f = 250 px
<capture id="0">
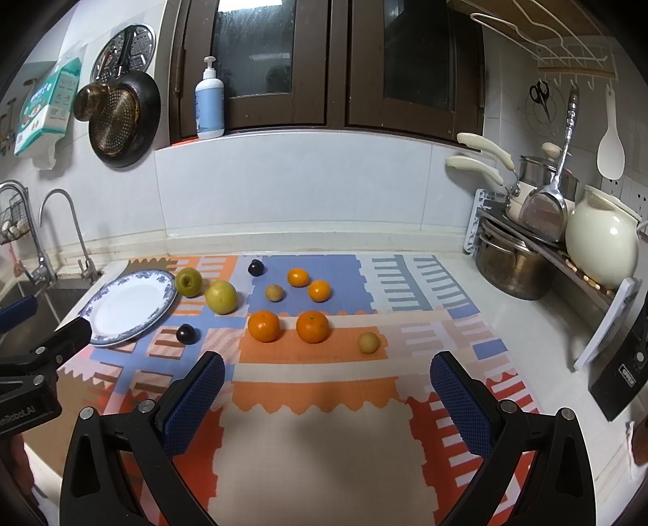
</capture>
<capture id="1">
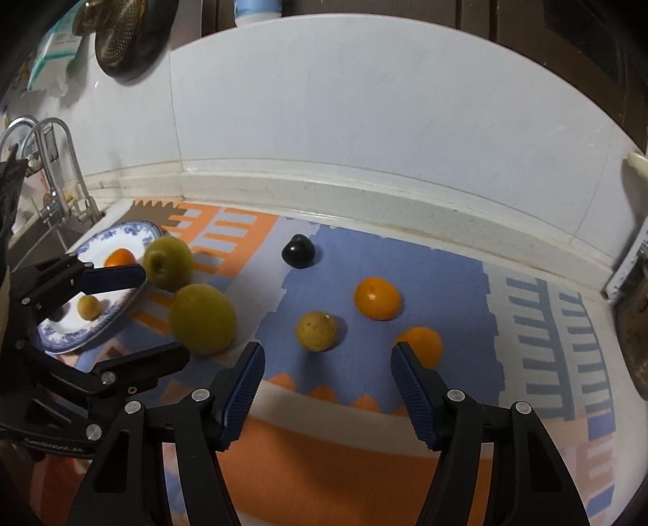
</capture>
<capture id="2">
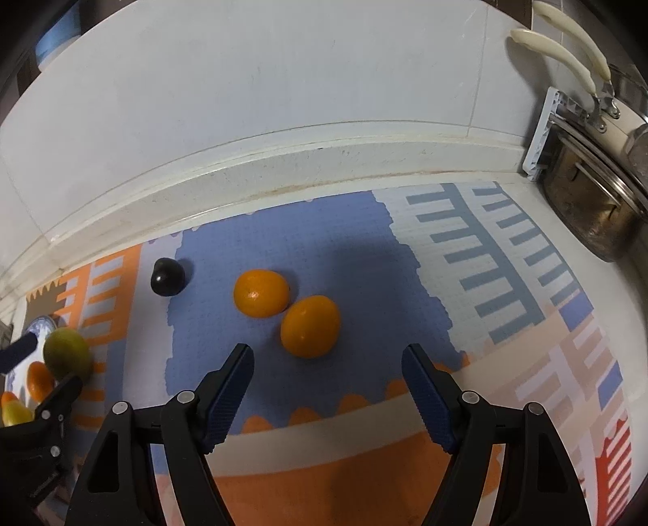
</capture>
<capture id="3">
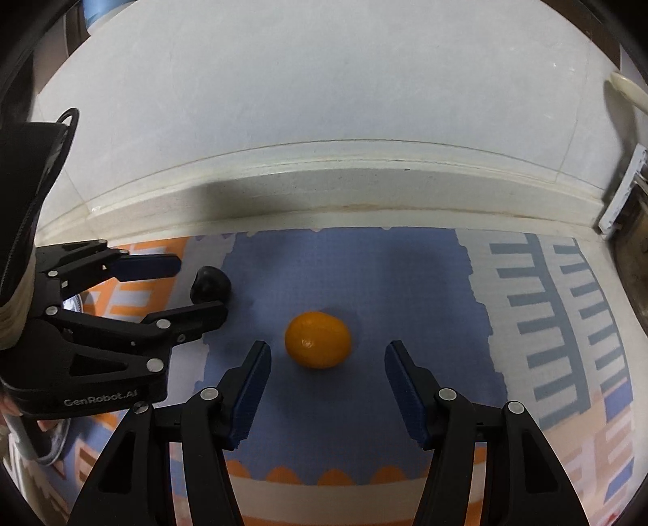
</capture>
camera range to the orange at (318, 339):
12.2cm
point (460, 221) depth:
20.2cm
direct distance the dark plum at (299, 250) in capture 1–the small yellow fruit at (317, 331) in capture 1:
8.5cm
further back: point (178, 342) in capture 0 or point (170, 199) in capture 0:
point (170, 199) in capture 0
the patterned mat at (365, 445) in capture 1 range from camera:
12.2cm
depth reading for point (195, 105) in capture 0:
36.1cm
